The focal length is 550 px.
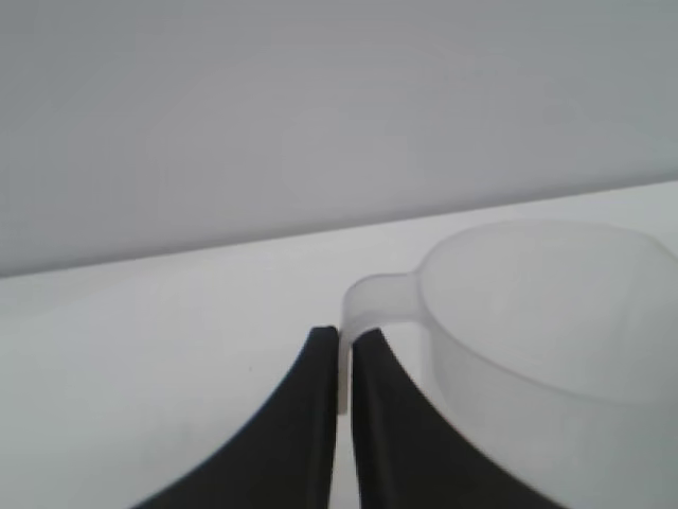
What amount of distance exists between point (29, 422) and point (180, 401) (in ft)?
0.224

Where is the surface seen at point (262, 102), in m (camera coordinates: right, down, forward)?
(-0.049, -0.080, 0.318)

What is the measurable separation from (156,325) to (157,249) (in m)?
0.079

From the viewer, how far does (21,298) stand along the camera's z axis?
33.1 centimetres

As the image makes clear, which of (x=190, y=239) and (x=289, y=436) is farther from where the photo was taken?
(x=190, y=239)

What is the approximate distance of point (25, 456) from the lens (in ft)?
0.777

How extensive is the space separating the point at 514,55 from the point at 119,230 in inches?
10.58

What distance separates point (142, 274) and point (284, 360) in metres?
0.126

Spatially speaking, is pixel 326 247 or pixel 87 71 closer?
pixel 87 71

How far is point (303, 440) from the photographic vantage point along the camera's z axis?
7.6cm

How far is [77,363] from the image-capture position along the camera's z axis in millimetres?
283

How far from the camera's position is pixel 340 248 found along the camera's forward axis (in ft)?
1.171

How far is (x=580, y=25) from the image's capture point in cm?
32.4

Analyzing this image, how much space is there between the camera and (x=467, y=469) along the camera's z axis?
2.74 inches

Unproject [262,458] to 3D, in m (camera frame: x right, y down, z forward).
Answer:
(-0.011, 0.028, 0.072)

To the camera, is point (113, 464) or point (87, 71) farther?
point (87, 71)

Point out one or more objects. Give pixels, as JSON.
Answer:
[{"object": "rice scoop", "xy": [550, 318]}]

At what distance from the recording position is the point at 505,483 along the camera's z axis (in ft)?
0.218
